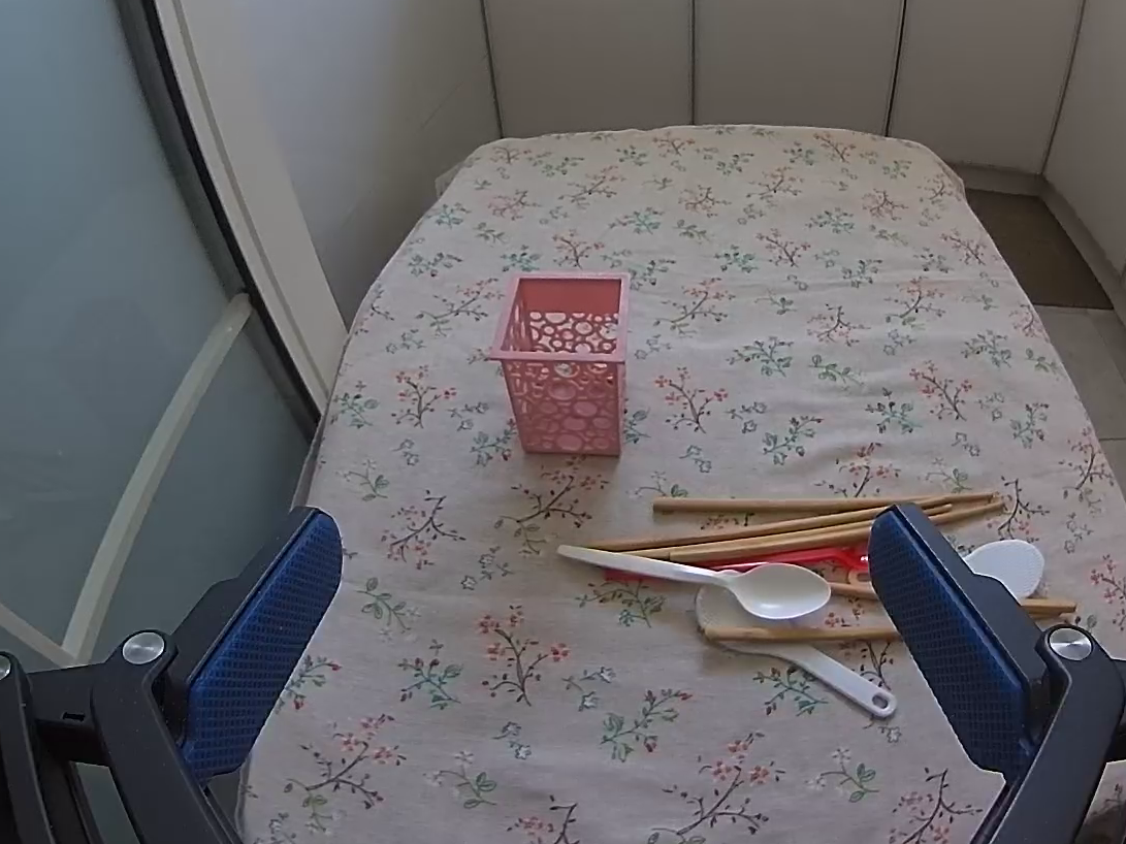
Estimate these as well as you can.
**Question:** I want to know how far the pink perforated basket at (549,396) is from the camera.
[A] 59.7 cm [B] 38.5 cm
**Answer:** [B]

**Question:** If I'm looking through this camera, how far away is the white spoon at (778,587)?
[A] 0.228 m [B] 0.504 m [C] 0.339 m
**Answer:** [C]

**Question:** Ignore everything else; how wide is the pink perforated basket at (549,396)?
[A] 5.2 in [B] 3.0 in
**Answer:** [B]

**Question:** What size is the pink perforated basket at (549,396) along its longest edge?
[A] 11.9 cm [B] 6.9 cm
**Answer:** [A]

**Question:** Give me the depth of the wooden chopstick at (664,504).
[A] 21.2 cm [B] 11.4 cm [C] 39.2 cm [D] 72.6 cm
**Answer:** [C]

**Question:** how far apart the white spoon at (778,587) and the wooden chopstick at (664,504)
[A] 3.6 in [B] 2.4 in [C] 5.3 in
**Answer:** [A]

